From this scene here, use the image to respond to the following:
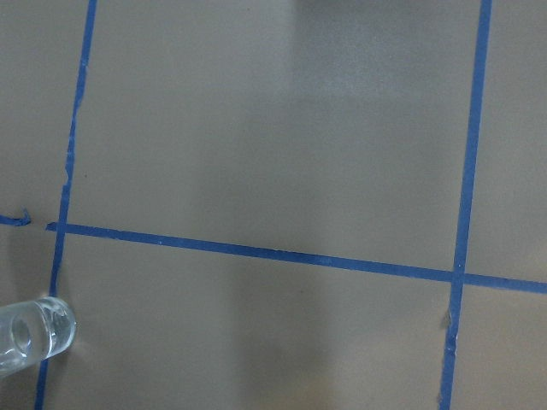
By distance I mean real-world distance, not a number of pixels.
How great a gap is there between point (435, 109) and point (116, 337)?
0.388 m

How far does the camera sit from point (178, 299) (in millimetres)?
399

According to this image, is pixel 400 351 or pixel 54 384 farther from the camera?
pixel 54 384

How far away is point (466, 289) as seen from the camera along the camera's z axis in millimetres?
361

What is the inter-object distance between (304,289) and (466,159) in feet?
0.637

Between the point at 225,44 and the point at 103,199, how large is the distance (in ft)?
0.670

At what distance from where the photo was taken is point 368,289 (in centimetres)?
37.3

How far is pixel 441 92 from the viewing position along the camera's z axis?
1.218ft

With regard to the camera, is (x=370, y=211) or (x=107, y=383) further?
(x=107, y=383)

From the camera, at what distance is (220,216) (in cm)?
39.7

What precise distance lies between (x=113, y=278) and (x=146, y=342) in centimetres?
7.4

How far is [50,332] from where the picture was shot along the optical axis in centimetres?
38.8

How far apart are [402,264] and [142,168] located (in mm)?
277

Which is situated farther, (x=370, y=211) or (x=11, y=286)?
(x=11, y=286)

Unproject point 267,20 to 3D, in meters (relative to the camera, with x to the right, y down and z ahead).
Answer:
(-0.007, -0.184, 0.398)

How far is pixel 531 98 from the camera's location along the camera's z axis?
360 mm

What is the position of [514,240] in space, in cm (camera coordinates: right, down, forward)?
(21.7, 3.3, 35.6)

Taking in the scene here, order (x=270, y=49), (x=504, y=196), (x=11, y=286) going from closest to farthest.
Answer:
(x=504, y=196) < (x=270, y=49) < (x=11, y=286)

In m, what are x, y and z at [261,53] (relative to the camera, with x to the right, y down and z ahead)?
(-0.014, -0.151, 0.398)

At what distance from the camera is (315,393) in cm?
37.6

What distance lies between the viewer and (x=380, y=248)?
1.224 ft

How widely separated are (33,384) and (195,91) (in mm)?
353

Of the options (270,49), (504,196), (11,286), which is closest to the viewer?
(504,196)
